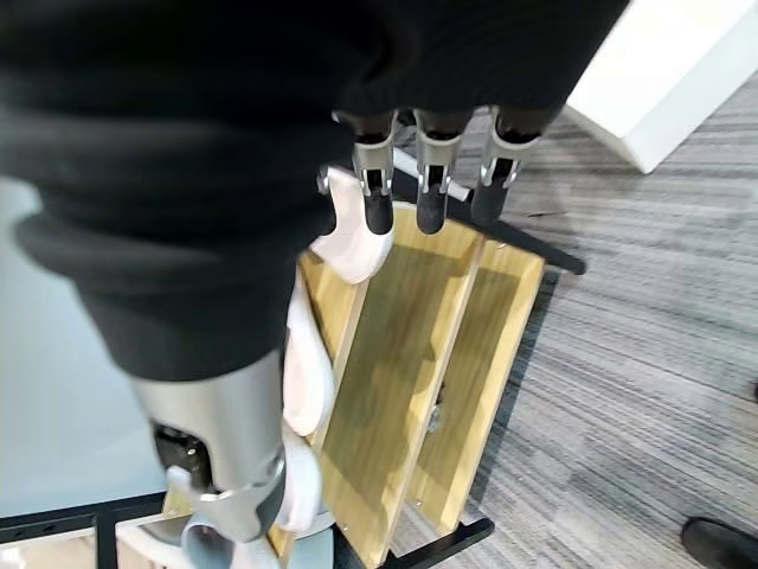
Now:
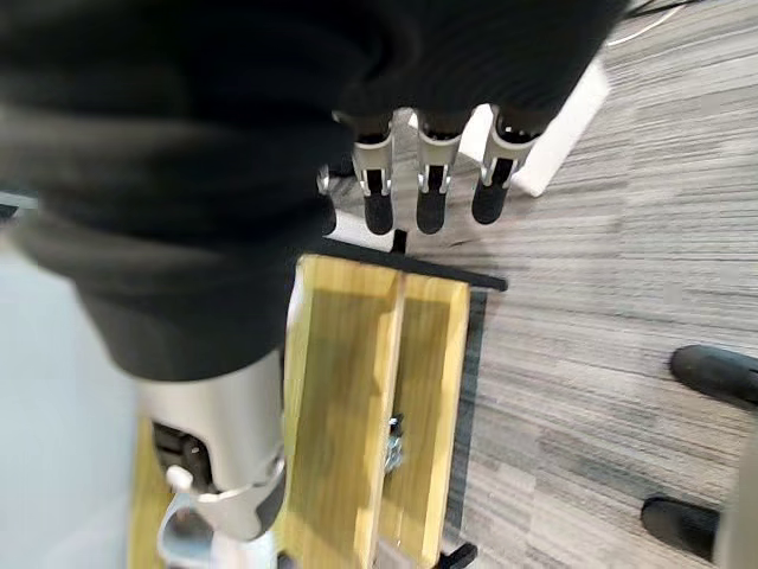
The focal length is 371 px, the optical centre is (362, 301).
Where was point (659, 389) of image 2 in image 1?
[736, 408]
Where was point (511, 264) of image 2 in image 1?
[595, 246]
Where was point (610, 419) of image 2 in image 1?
[671, 429]
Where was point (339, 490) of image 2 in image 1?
[373, 442]
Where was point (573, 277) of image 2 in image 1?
[667, 273]
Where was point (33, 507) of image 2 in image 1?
[90, 404]
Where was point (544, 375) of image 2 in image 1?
[606, 371]
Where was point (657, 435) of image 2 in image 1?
[722, 455]
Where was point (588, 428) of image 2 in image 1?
[642, 434]
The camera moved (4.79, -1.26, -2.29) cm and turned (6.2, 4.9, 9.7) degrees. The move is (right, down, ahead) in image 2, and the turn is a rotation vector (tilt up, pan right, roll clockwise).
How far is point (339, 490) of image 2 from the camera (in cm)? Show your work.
In image 1: (373, 442)
Lens distortion: small
Corrected for the turn = (373, 442) rotated by (-6.2, -4.9, -9.7) degrees = (369, 488)
Disparity in x = 369 - 339 = 30 px
Pixels from centre = 369 - 362 = 7 px
Depth = (focal length * move right - pixels from centre * move ahead) / disparity = (371 * 4.79 - 7 * (-2.29)) / 30 = (1777.09 - (-16.03)) / 30 = 1793.12 / 30 = 59.8 cm
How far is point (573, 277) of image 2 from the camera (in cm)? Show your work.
In image 1: (667, 273)
Lens distortion: small
Corrected for the turn = (667, 273) rotated by (-6.2, -4.9, -9.7) degrees = (610, 269)
Disparity in x = 610 - 573 = 37 px
Pixels from centre = 610 - 362 = 248 px
Depth = (focal length * move right - pixels from centre * move ahead) / disparity = (371 * 4.79 - 248 * (-2.29)) / 37 = (1777.09 - (-567.92)) / 37 = 2345.01 / 37 = 63.4 cm
